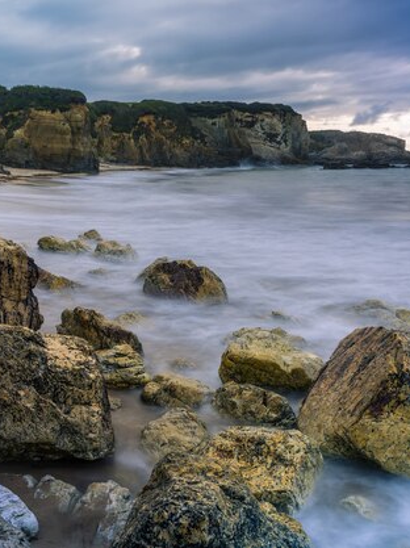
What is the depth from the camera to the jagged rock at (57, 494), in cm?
360.5
